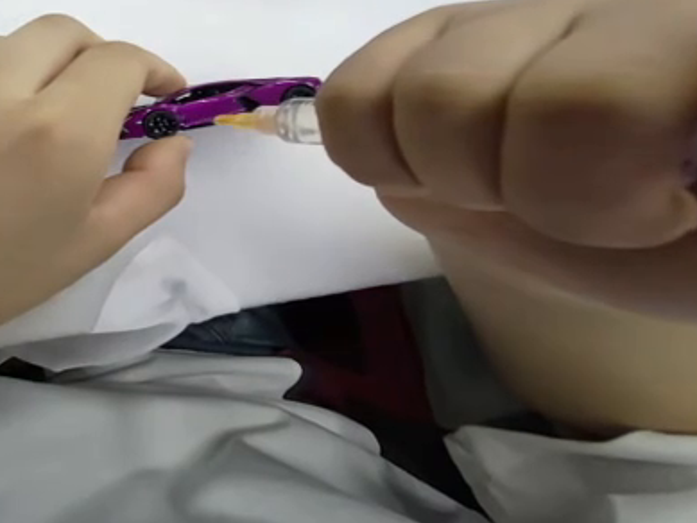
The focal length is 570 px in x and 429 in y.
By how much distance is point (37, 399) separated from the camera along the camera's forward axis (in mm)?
247

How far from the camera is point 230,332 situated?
404mm

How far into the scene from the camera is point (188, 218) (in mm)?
200

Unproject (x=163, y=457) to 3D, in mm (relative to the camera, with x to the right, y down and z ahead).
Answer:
(-77, 119, 302)

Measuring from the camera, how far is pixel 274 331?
17.30 inches

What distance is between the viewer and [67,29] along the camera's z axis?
118 millimetres

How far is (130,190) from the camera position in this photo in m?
0.141

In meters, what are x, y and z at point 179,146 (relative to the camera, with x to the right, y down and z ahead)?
(-0.035, -0.036, 0.155)

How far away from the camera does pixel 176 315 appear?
0.205m

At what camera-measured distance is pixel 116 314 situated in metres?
0.194

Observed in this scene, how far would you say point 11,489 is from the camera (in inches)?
9.00

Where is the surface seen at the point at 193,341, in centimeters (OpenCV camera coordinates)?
(-7.9, 6.8, 38.0)
